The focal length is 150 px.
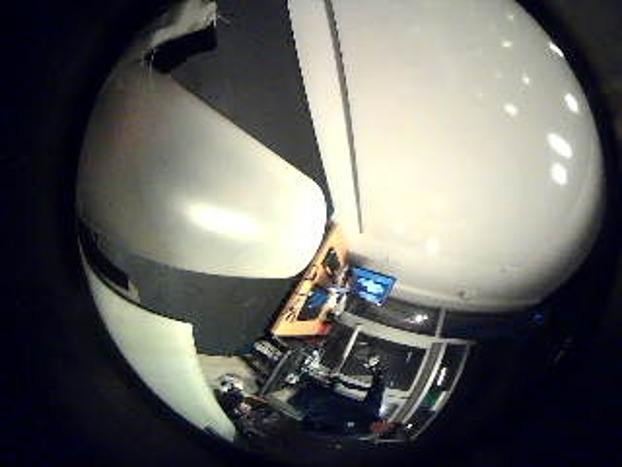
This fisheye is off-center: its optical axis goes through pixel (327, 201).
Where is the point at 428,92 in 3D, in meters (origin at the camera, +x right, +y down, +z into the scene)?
(0.277, -0.319, 0.354)

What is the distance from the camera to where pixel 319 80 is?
18.41 inches

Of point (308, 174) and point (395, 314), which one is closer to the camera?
point (308, 174)

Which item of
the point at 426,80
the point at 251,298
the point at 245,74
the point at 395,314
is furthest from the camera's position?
the point at 395,314

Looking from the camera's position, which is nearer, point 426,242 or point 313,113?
point 313,113

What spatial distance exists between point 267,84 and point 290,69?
0.139 m

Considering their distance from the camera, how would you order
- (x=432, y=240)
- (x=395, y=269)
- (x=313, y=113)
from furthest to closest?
(x=395, y=269), (x=432, y=240), (x=313, y=113)

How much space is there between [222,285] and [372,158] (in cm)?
66.8

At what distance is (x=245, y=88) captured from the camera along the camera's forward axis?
29.6 cm

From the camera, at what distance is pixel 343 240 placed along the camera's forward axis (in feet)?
3.693

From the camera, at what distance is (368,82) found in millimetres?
411

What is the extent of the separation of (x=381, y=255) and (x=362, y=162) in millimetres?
822

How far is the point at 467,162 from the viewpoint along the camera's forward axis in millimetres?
423

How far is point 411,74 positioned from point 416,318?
3720mm

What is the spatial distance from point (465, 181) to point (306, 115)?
68.1 centimetres

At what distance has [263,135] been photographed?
384 millimetres

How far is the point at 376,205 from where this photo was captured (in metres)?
0.765

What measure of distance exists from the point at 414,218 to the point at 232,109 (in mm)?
847

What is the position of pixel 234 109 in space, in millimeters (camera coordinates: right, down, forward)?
(-259, -213, 287)

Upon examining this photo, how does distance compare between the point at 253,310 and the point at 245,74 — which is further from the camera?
the point at 253,310

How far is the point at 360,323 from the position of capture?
163.5 cm

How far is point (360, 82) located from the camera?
1.378 ft

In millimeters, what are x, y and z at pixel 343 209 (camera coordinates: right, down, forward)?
(28, 81, 903)
